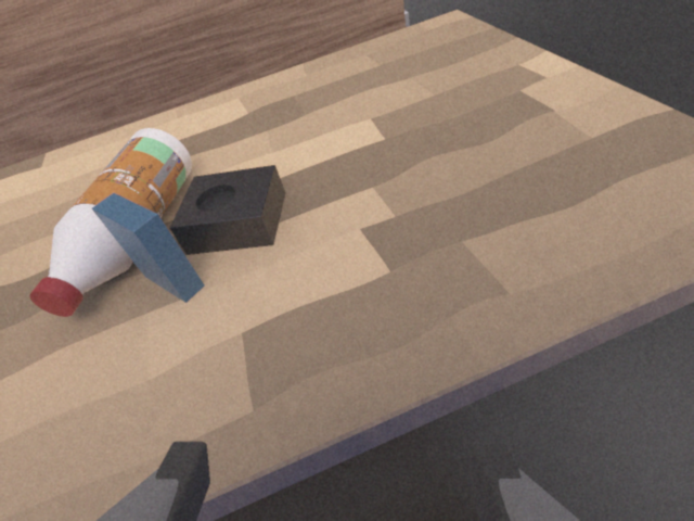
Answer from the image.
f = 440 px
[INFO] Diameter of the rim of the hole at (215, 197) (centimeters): 3.4
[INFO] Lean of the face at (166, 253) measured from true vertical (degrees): 0
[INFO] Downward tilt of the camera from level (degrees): 45
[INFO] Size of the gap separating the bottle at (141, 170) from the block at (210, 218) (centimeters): 2.4
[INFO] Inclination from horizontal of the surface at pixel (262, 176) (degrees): 0
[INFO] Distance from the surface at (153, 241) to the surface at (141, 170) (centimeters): 11.8
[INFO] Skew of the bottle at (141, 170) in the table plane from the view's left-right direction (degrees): 82
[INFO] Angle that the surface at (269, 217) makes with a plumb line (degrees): 0
